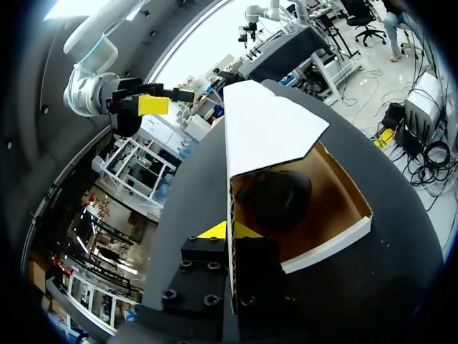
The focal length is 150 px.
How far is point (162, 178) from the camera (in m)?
3.345
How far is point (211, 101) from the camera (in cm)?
417.7
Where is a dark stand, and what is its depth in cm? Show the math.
Location: (275, 197)
Edge pixels: (255, 219), (301, 173)
Apparent size = √((301 − 255)² + (219 − 173)²) = 65 px
True size ≈ 8.0 cm
Depth = focal length × true size ÷ apparent size = 150 × 8.0 ÷ 65 = 18.5 cm
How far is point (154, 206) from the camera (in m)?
3.044
